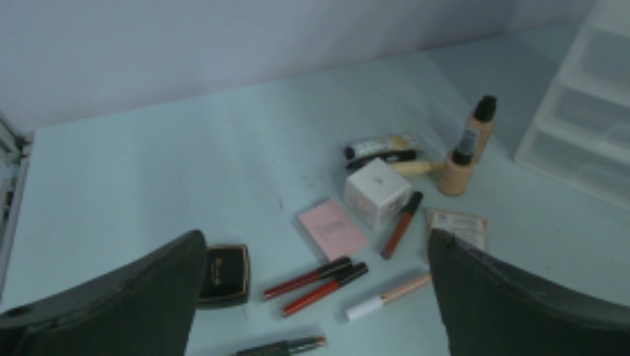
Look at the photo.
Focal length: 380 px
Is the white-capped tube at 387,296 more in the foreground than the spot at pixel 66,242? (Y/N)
Y
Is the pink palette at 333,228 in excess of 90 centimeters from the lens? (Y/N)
N
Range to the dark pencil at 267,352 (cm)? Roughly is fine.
35
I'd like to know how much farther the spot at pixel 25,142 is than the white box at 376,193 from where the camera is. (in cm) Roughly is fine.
16
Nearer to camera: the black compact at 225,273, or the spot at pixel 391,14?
black compact at 225,273
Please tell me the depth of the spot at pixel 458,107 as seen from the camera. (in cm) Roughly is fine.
61
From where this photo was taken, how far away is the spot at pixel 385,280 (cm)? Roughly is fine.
41
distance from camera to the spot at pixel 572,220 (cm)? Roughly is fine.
46
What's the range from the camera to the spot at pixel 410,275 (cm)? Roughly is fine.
41
